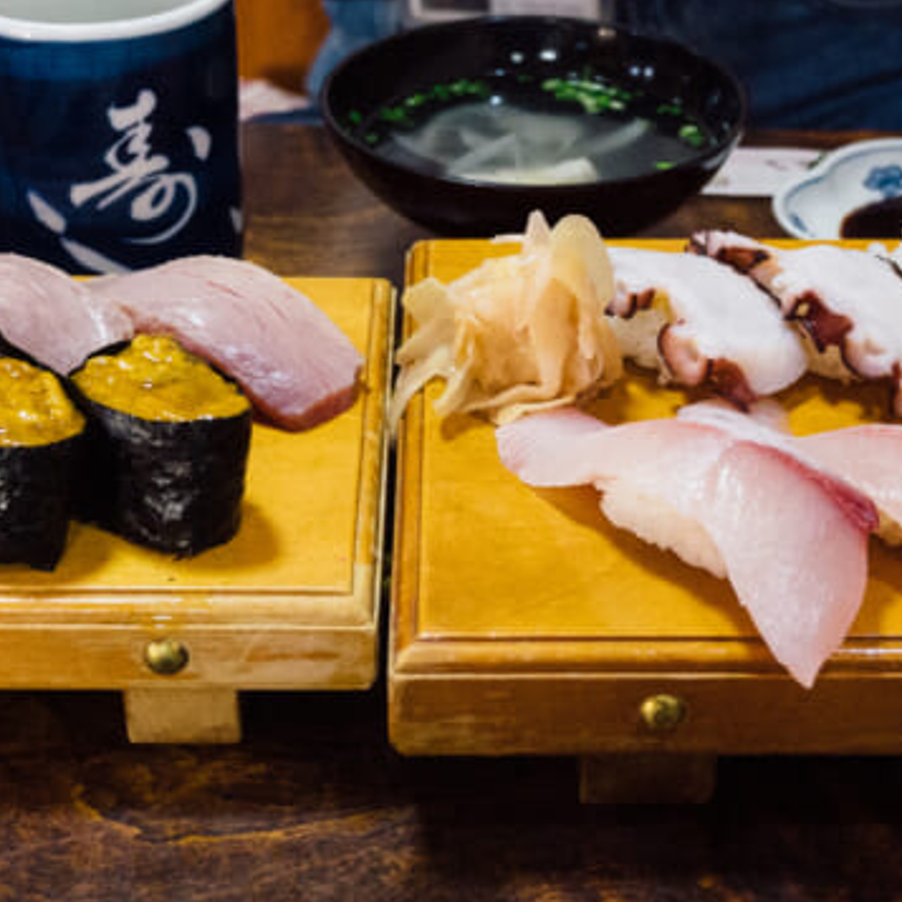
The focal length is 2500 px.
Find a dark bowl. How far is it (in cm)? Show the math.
Location: (529, 79)
Edges: (322, 112), (741, 122)
Size in pixels = sqrt((741 - 322)^2 + (122 - 112)^2) = 419 px
Real size: about 11.1 cm
Distance = focal length * real size / size in pixels = 2500 * 11.1 / 419 = 66.2 cm
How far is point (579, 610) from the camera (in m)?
0.49
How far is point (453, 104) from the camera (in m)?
0.67
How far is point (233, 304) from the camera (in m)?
0.55
